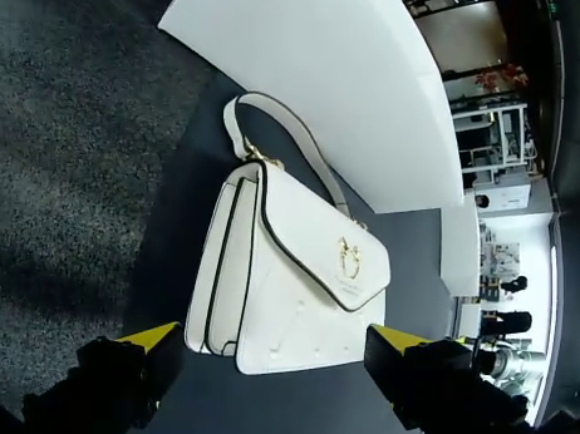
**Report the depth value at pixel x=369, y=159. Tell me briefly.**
286 mm or so.

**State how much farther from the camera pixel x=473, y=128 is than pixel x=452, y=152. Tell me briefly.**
Close to 2734 mm.

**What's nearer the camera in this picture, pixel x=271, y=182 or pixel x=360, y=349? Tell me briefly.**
Pixel x=271, y=182.

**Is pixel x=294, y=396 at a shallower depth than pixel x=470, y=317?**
yes

